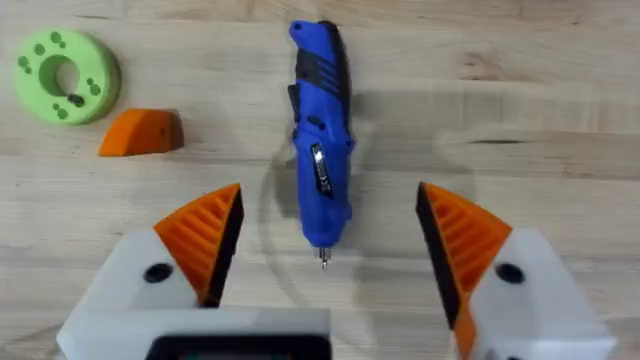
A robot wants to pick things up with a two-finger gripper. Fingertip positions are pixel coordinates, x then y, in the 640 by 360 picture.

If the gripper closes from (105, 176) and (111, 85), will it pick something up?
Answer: No

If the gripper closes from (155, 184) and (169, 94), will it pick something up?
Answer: No

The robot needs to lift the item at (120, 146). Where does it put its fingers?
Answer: [[128, 104], [138, 163]]

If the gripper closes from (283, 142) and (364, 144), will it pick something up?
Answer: Yes

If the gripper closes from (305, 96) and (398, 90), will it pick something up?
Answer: No

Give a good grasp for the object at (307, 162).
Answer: [[283, 139], [364, 133]]

